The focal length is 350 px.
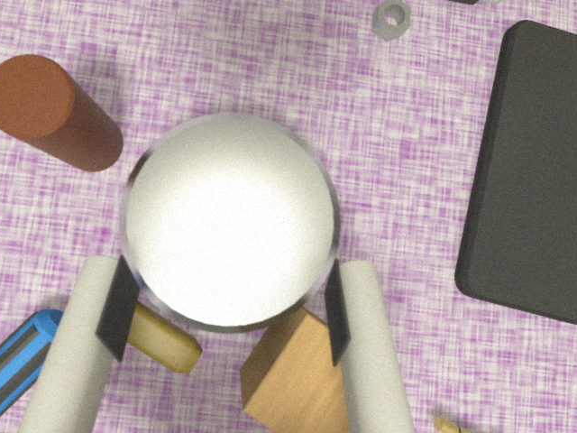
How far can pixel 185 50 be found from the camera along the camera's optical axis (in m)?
0.166

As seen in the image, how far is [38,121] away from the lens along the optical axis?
10.2 cm

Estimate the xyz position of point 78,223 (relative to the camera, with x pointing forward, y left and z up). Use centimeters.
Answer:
(15.1, 9.6, -0.3)

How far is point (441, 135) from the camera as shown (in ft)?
0.606

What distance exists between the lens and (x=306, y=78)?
17.5 cm

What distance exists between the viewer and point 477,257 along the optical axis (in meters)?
0.174

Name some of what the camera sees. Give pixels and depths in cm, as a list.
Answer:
- cylinder (51, 113): 10.3 cm
- can (229, 223): 12.9 cm
- phone (546, 173): 18.3 cm
- nut (395, 13): 18.2 cm
- block (295, 379): 12.4 cm
- plug (163, 340): 14.4 cm

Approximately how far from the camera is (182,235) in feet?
0.411

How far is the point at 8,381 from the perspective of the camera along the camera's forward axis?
0.125 metres

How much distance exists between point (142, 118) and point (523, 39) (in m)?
0.191

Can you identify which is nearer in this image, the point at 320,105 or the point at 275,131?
the point at 275,131

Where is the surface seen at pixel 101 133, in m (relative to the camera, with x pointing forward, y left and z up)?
(0.130, 0.073, 0.032)

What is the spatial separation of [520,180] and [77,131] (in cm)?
19.5

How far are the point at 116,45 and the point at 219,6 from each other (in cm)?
5.3

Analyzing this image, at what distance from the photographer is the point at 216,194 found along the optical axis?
12.9 cm

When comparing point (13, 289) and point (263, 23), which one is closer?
point (13, 289)

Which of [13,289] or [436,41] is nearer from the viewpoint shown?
[13,289]

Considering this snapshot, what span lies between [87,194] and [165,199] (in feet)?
0.181
